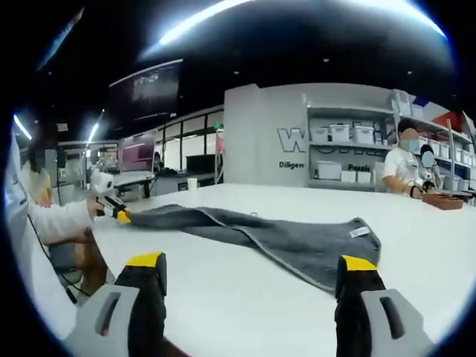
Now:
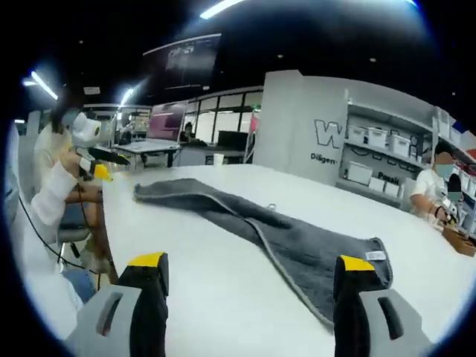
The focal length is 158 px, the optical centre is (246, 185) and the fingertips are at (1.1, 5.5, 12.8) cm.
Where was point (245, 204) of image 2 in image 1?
[231, 214]
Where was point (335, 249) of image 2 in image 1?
[320, 236]
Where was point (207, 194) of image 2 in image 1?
[197, 208]
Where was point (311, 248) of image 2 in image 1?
[298, 239]
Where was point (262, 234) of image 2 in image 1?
[252, 236]
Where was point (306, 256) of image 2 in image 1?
[295, 246]
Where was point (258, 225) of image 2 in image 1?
[247, 229]
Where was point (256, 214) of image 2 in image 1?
[243, 221]
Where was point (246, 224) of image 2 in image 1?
[235, 231]
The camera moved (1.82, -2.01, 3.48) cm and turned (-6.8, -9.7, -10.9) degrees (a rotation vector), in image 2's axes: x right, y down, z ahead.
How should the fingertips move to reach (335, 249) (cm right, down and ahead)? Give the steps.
Same point in image 1: (320, 236)
Lens distortion: too large to triangulate
Depth by eye ≈ 28.4 cm
Right of the camera ≈ 19.3 cm
Down from the camera ≈ 14.0 cm
Offset = (right, down, depth) − fingertips = (19.3, 14.0, 28.4) − (1.1, 5.5, 12.8) = (18.2, 8.5, 15.6) cm
Between the fingers? no
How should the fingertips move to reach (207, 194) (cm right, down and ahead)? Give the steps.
Same point in image 1: (197, 208)
Lens distortion: too large to triangulate
Depth by eye ≈ 36.7 cm
Right of the camera = (x − centre x) × depth / focal length = (207 − 246) × 36.7 / 158 = -9.1 cm
Down from the camera = (y − centre y) × depth / focal length = (194 − 185) × 36.7 / 158 = 2.1 cm
Offset = (right, down, depth) − fingertips = (-9.1, 2.1, 36.7) − (1.1, 5.5, 12.8) = (-10.2, -3.4, 23.9) cm
Between the fingers? no
